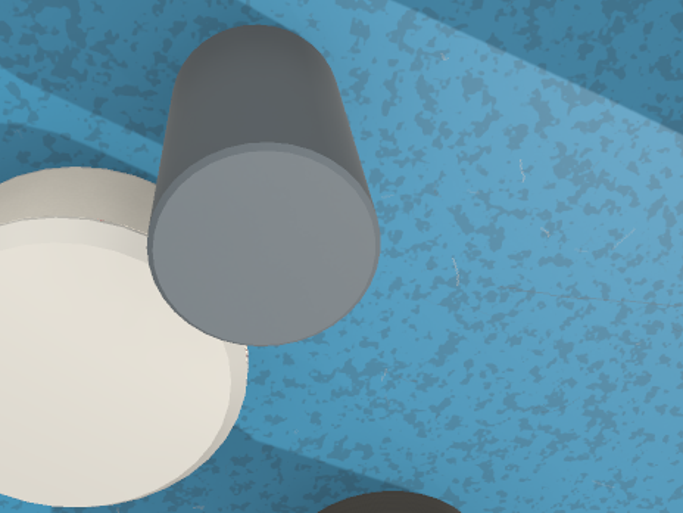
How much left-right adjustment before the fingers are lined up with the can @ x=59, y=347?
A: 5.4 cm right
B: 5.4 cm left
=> B: 5.4 cm left
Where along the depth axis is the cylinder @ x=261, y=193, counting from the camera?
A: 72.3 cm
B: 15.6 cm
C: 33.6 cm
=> B: 15.6 cm
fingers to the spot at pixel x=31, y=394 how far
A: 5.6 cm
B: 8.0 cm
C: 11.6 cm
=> C: 11.6 cm
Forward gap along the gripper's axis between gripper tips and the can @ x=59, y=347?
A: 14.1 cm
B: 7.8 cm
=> B: 7.8 cm
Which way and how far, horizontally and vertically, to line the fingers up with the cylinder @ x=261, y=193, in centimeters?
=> 0.6 cm left; 1.0 cm up.
